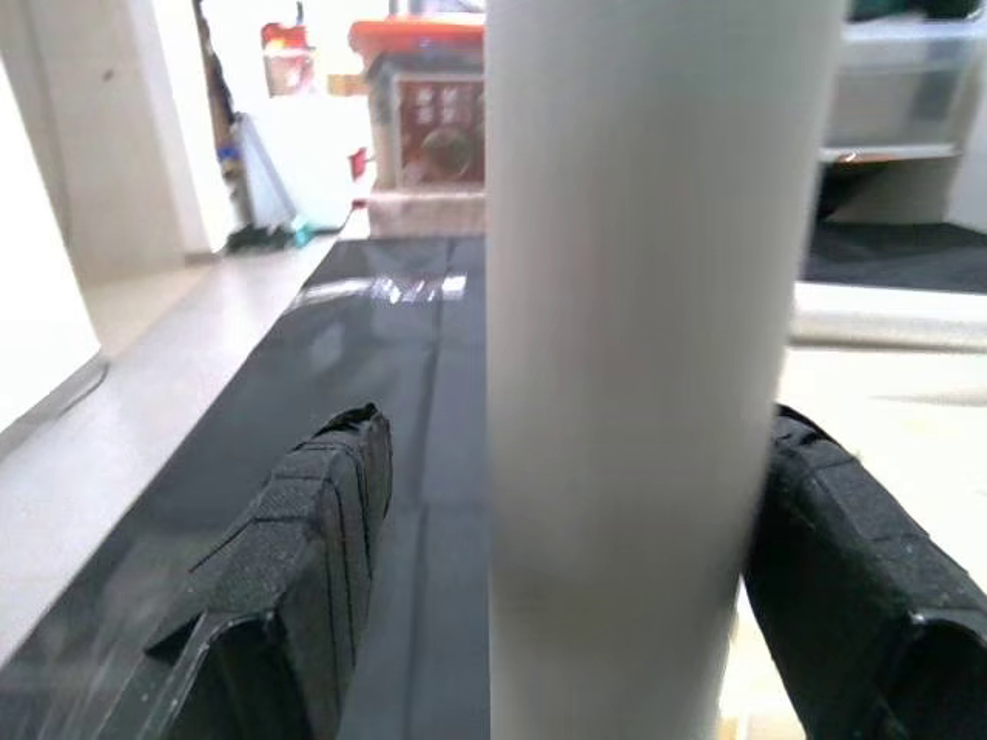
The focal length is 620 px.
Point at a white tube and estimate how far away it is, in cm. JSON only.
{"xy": [656, 124], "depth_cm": 5.8}
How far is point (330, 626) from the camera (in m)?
0.072
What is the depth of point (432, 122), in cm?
110.1
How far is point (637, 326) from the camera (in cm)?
6.4
